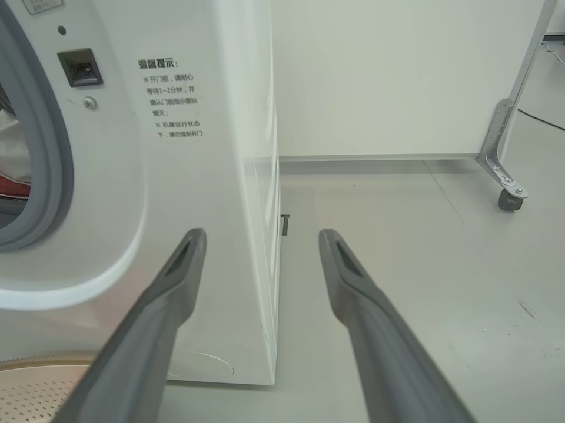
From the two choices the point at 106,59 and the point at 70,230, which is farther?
the point at 70,230

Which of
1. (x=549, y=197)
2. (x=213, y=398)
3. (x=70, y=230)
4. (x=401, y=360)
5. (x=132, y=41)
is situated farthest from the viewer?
(x=549, y=197)

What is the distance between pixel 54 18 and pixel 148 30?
6.2cm

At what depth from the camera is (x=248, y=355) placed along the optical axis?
35.4cm

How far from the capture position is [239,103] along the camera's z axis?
0.18 meters

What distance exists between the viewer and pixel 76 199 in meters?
0.23

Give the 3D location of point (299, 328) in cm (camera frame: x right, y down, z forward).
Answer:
(3.1, 21.3, 51.9)

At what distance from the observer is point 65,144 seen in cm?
19.7

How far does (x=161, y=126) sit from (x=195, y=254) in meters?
0.12

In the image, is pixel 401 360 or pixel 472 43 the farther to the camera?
pixel 472 43

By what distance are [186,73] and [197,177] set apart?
0.209ft

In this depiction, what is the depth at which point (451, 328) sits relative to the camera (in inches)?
20.27

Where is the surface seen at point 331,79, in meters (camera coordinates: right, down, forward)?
(0.115, -0.323, 0.747)

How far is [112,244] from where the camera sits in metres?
0.26

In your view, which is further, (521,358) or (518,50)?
(518,50)

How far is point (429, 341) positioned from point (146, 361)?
0.55m

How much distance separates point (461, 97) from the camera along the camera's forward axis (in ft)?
2.53

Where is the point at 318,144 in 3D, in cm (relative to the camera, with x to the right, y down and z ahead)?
(9.7, -19.0, 84.8)

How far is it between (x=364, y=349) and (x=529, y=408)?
53.3cm

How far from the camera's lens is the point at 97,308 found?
289 millimetres

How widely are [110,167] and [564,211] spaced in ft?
3.25

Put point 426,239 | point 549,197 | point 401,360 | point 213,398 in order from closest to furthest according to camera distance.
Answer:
point 401,360 → point 213,398 → point 426,239 → point 549,197

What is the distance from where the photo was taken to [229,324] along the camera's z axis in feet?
1.01
